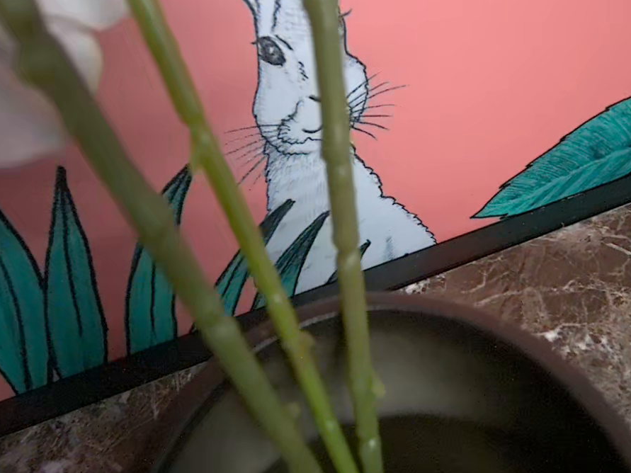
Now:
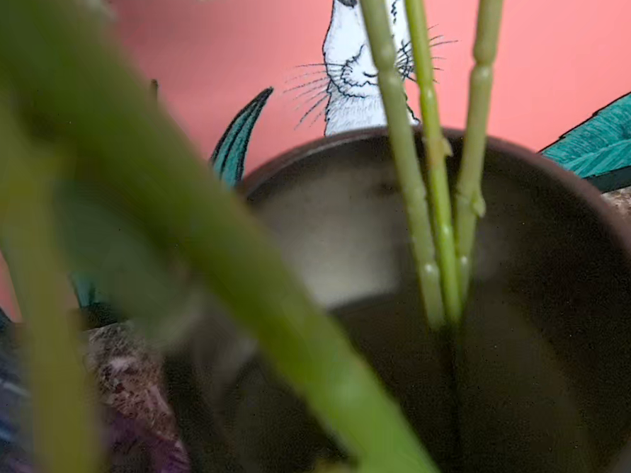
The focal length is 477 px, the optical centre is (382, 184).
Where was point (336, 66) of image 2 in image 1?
[270, 127]
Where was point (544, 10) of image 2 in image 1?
[499, 45]
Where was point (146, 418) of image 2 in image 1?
out of view
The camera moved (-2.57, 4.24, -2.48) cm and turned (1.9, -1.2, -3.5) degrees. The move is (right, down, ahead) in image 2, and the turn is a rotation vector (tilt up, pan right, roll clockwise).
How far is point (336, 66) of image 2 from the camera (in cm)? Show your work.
Same point in image 1: (270, 127)
Lens distortion: small, but non-square pixels can throw off triangulation
Depth by eye ~ 28.7 cm
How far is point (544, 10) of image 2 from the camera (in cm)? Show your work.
Same point in image 1: (499, 45)
Lens distortion: small, but non-square pixels can throw off triangulation
Depth by eye ~ 31.4 cm
